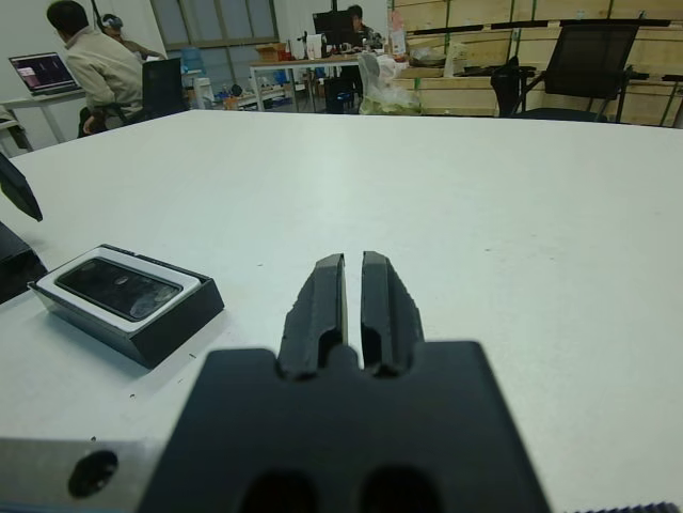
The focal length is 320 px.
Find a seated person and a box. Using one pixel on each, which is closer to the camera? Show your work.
Seated person: pixel (96, 64), depth ≈ 174.5 cm
Box: pixel (127, 299), depth ≈ 16.6 cm
Comparison: 16.6 < 174.5
Closer to the camera: box
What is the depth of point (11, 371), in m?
0.159
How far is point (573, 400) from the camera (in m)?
0.126
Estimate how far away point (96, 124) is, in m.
1.920
